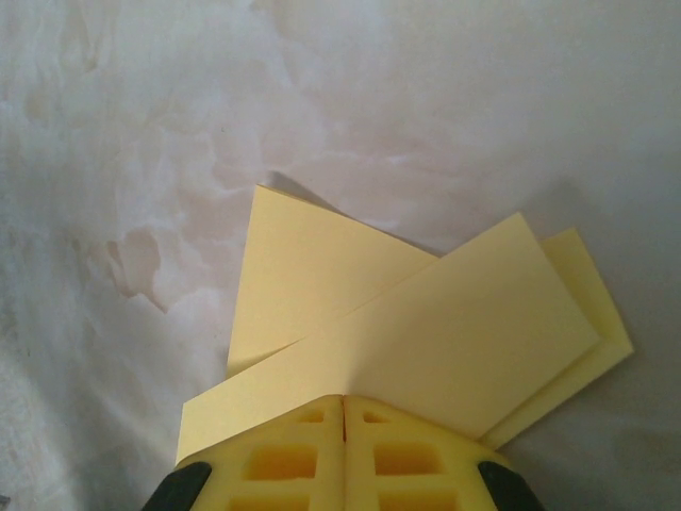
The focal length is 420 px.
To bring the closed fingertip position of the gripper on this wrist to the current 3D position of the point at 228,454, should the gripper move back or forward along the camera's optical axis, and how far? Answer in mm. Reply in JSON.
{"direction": "back", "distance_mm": 27}

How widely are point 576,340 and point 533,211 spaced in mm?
21

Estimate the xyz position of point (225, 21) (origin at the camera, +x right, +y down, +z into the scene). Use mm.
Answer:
(-30, -61, 106)

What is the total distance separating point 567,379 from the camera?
65 mm

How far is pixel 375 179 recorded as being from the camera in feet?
0.275

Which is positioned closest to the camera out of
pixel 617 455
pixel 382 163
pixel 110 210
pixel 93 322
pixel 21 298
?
pixel 617 455

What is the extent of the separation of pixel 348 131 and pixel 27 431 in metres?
0.308

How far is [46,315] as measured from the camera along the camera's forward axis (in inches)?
8.66

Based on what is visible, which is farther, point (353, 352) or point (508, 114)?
point (353, 352)

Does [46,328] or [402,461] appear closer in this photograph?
[402,461]

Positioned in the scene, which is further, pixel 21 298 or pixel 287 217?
pixel 21 298

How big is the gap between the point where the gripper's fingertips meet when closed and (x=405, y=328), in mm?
28

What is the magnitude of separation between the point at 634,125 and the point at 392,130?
3.9cm

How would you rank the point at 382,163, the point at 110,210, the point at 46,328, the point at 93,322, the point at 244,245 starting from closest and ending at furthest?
1. the point at 382,163
2. the point at 244,245
3. the point at 110,210
4. the point at 93,322
5. the point at 46,328

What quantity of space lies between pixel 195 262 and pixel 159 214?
0.080ft

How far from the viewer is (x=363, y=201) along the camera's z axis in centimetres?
8.6

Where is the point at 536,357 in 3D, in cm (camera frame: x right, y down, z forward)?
(3.2, 1.6, 6.7)

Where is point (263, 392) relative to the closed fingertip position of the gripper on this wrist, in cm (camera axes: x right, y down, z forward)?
(-2.1, 0.0, 1.7)

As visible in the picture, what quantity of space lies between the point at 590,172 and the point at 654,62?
1.6 centimetres

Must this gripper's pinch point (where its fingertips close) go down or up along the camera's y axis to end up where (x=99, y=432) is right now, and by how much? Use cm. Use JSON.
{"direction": "down", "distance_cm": 4.4}

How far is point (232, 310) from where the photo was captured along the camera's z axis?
0.387 feet

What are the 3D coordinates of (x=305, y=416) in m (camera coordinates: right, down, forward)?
(-0.007, 0.030, 0.081)

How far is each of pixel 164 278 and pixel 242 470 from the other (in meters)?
0.091

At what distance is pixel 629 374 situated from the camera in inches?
2.38

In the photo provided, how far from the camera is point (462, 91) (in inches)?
2.79

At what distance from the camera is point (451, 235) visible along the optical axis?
0.246 feet

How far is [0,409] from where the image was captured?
0.305 metres
